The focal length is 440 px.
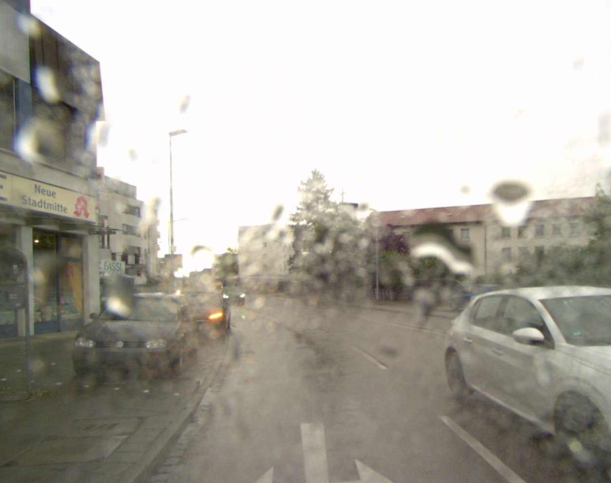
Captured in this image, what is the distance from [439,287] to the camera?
34.6 metres

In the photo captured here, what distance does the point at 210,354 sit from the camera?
11216 mm

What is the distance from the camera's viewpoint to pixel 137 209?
66.7m

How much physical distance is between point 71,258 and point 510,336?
14482 millimetres

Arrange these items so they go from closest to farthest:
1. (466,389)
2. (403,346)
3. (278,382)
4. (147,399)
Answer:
(466,389), (147,399), (278,382), (403,346)

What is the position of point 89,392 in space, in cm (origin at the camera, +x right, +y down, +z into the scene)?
(-336, 240, 713)

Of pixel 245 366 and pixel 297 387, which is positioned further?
pixel 245 366

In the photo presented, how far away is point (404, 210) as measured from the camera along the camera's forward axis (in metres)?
62.7

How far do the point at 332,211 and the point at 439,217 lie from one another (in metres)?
14.1

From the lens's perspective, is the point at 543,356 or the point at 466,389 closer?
the point at 543,356

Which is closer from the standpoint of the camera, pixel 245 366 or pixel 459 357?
pixel 459 357

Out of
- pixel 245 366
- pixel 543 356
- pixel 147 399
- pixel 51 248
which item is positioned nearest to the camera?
pixel 543 356

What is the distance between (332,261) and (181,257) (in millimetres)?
34693

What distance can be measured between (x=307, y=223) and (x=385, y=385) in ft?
178

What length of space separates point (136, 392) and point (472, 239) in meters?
52.6

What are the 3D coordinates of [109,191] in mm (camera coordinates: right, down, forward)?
(-26348, -6466, 65187)

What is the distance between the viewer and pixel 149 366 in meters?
7.28

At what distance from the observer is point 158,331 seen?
809 centimetres

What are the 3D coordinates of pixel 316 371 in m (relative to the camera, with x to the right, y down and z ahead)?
(0.25, 2.58, 8.52)

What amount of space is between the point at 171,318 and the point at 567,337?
7626 millimetres

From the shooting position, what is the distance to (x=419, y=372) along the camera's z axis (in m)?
7.78

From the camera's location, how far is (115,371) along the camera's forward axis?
715 centimetres

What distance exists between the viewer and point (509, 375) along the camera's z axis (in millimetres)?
4072
